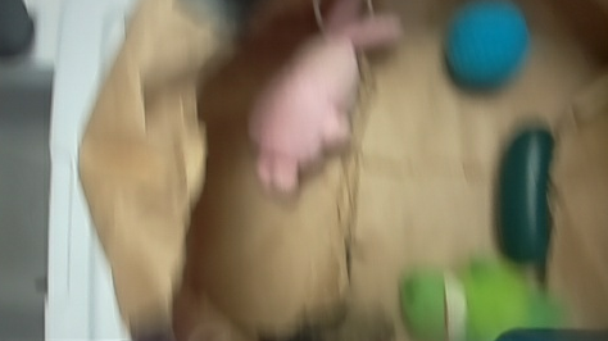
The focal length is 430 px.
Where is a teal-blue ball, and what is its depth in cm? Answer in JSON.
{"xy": [485, 40], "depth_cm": 19.4}
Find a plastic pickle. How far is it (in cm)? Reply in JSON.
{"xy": [525, 194], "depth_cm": 20.6}
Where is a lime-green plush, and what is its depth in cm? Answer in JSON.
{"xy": [476, 294], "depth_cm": 19.9}
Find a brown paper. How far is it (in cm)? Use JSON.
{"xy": [408, 164], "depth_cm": 22.8}
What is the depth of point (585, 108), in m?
0.213
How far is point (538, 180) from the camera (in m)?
0.205
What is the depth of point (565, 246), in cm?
22.4
